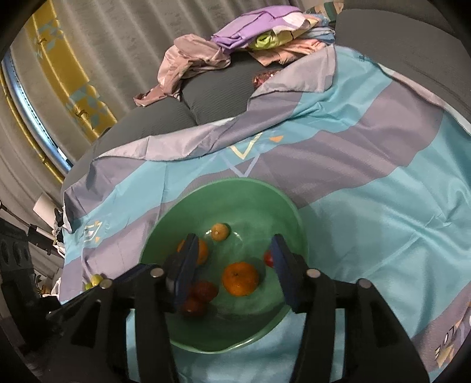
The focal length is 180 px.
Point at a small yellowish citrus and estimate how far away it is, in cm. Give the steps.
Pixel: (221, 232)
Opposite edges: (210, 232), (230, 232)
Apparent size = 230 - 210 = 20 px
Real size ≈ 3.0 cm
Depth = focal length · real size / apparent size = 180 · 3.0 / 20 = 27.0 cm
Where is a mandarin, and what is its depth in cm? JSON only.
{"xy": [240, 278], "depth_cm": 18.2}
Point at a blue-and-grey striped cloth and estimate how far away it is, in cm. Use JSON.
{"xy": [368, 221], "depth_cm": 19.7}
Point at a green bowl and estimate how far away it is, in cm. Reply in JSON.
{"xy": [224, 184], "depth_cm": 24.1}
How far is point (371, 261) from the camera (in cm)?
16.4
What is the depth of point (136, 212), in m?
0.425
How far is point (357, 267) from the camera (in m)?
0.168
